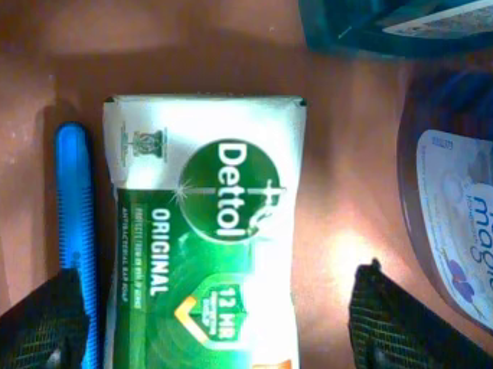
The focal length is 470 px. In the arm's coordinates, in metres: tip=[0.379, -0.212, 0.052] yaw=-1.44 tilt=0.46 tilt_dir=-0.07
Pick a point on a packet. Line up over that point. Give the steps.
Packet: pixel (202, 150)
Where the gripper would land: (207, 253)
Gap right in the picture ≈ -0.001 m
Gap up in the picture ≈ 0.027 m
Picture right, in the arm's axes = (cos(yaw), sin(yaw)) = (cos(-1.44), sin(-1.44)) = (0.130, -0.991)
Picture up, in the arm's axes = (-sin(yaw), cos(yaw)) = (0.991, 0.130)
Move = gap right · picture right + gap up · picture up = -0.001 · (0.130, -0.991) + 0.027 · (0.991, 0.130) = (0.027, 0.005) m
New position = tip + move = (0.379, -0.212) + (0.027, 0.005) = (0.406, -0.207) m
Distance to move = √(0.027² + 0.005²) = 0.027 m
Lined up before moving (within 0.02 m)? 0.027 ≥ 0.02, so no
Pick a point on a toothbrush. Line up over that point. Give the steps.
Toothbrush: pixel (71, 143)
Where the gripper would land: (207, 253)
Gap right in the picture ≈ -0.040 m
Gap up in the picture ≈ 0.027 m
Picture right, in the arm's axes = (cos(yaw), sin(yaw)) = (cos(-1.44), sin(-1.44)) = (0.130, -0.991)
Picture up, in the arm's axes = (-sin(yaw), cos(yaw)) = (0.991, 0.130)
Move = gap right · picture right + gap up · picture up = -0.040 · (0.130, -0.991) + 0.027 · (0.991, 0.130) = (0.022, 0.043) m
New position = tip + move = (0.379, -0.212) + (0.022, 0.043) = (0.401, -0.169) m
Distance to move = √(0.022² + 0.043²) = 0.048 m
Lined up before moving (within 0.02 m)? 0.048 ≥ 0.02, so no
